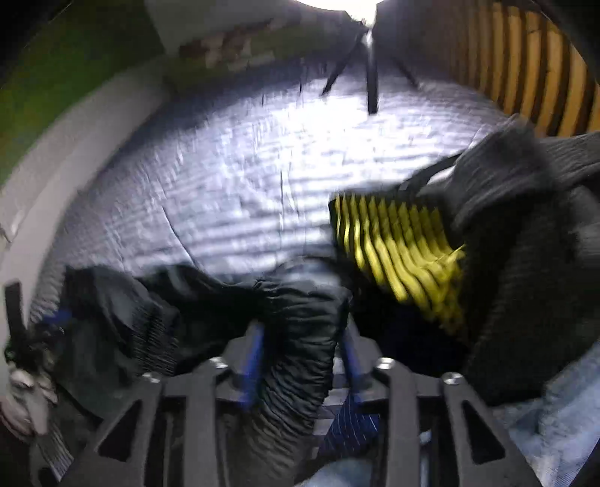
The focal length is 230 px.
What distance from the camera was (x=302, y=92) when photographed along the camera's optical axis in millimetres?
376

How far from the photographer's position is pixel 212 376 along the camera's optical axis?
68 millimetres

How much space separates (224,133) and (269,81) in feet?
1.06

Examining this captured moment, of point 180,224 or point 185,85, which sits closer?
point 180,224

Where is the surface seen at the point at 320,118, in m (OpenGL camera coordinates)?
(0.027, 0.207, -0.290)

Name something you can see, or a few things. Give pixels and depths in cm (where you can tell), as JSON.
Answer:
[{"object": "yellow-and-black ribbed garment", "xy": [397, 247]}, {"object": "pants", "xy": [124, 311]}, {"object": "bedspread", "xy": [224, 168], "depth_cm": 27.3}]

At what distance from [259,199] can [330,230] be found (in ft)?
0.28

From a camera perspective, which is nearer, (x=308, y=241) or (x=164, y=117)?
(x=308, y=241)

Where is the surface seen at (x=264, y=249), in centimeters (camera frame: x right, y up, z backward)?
(-3.0, 1.0, -18.7)

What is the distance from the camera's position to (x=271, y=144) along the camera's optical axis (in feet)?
0.91

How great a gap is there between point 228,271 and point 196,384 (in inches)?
5.12

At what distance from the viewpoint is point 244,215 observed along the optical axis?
215mm

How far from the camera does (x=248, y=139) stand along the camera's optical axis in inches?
11.85

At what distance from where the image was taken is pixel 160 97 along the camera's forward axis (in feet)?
3.11

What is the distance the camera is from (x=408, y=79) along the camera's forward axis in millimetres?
342

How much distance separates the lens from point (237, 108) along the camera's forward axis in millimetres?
410

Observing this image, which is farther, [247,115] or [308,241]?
[247,115]

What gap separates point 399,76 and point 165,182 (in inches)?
20.68
